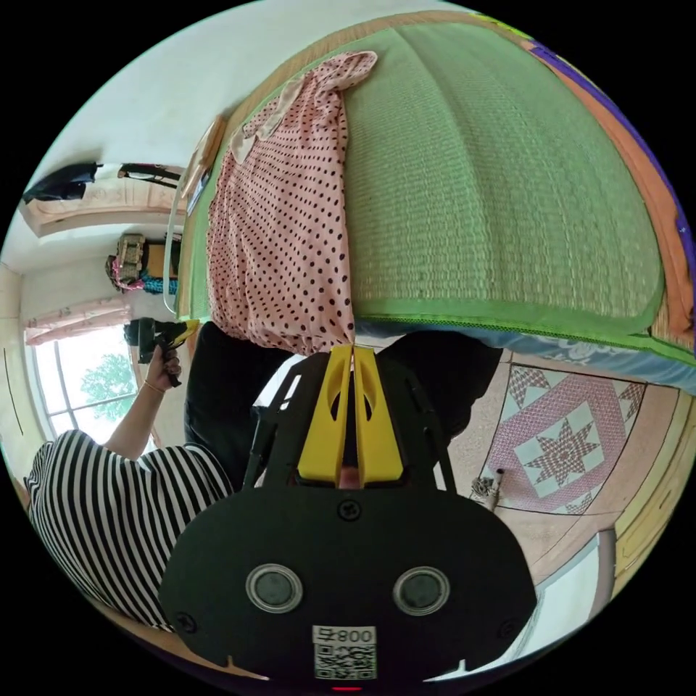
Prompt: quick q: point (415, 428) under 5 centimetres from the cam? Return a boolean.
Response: false

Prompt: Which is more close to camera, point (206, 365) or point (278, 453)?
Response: Looks like point (278, 453).

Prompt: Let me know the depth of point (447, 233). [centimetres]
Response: It's roughly 12.9 centimetres from the lens.

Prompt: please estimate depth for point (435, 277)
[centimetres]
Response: Around 14.1 centimetres.

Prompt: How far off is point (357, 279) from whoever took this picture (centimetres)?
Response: It's about 18.5 centimetres away.

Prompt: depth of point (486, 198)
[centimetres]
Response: Looks like 10.2 centimetres.

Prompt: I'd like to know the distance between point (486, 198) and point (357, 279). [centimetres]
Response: Close to 13.2 centimetres.

